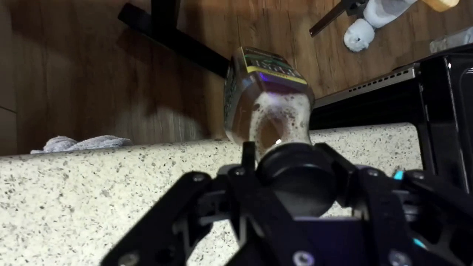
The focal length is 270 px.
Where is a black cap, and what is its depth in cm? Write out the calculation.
Location: (294, 169)
Edges: (273, 149), (329, 208)
Apparent span = sqrt((329 - 273)**2 + (208 - 149)**2) = 81 px
Physical span ~ 4.1 cm
Distance from the camera = focal length * physical span / apparent span = 270 * 4.1 / 81 = 13.7 cm
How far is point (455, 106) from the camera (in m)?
0.383
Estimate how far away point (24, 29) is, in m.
0.968
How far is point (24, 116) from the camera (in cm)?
94.1
